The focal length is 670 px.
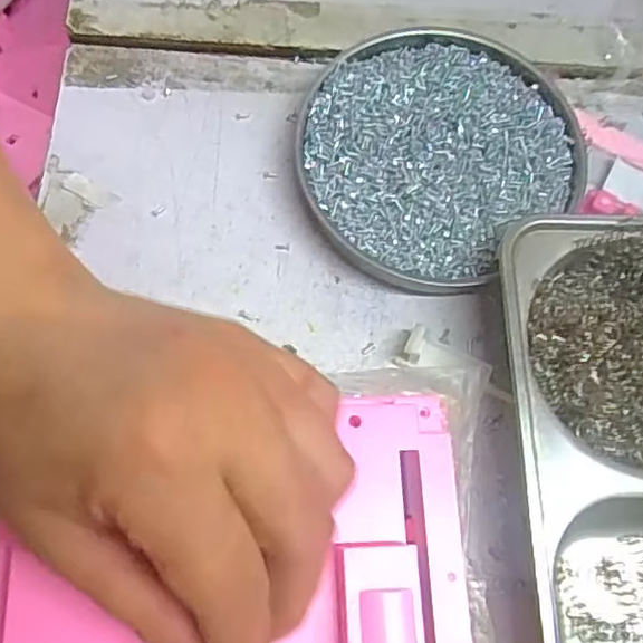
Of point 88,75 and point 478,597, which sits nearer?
point 478,597

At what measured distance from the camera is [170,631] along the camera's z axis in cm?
17.7

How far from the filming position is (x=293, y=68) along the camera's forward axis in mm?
354

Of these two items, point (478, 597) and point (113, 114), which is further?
point (113, 114)

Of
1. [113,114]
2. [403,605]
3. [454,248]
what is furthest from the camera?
[113,114]

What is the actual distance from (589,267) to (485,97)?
0.339 ft

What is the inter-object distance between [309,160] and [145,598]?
210 mm

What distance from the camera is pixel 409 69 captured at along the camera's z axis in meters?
0.332

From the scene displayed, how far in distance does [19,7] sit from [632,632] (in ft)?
3.447

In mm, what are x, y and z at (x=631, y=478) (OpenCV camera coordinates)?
(121, 61, 268)

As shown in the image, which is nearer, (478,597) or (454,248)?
(478,597)

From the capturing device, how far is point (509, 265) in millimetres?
286

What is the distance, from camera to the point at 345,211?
1.021ft

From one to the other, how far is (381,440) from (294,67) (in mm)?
215

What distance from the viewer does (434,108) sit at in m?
0.328

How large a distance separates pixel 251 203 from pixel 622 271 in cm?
17.2

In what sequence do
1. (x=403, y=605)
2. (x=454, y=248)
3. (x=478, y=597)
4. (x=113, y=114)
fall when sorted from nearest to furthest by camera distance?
(x=403, y=605) → (x=478, y=597) → (x=454, y=248) → (x=113, y=114)

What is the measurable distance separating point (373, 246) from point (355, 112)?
6.7 cm

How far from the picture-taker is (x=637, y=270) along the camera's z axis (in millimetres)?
285

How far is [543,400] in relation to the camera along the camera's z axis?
275 mm

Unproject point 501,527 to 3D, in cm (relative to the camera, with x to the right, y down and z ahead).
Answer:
(7.6, 8.7, 28.9)

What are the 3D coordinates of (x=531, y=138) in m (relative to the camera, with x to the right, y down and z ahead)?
(0.102, -0.089, 0.323)

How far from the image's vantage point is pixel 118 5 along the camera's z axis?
348mm
